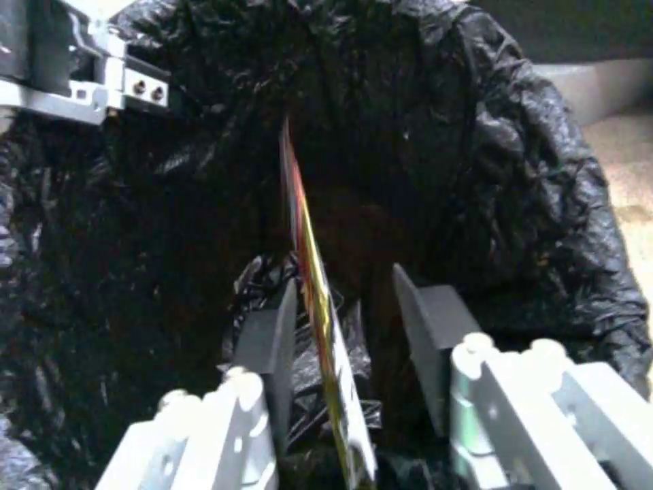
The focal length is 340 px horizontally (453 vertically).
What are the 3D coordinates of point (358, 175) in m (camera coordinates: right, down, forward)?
(0.025, -0.039, 0.267)

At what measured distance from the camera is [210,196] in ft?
0.826

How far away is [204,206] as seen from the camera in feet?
0.828

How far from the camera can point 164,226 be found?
0.255m

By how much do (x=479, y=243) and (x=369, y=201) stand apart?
8.6 centimetres

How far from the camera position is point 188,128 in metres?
0.244

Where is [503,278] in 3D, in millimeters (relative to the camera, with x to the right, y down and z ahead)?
(103, 17, 196)

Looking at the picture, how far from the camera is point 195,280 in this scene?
26.6 centimetres

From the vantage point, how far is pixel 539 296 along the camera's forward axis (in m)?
0.179

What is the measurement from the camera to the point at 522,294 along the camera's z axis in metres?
0.185

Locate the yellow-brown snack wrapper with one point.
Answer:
(309, 265)

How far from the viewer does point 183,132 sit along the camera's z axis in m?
0.244
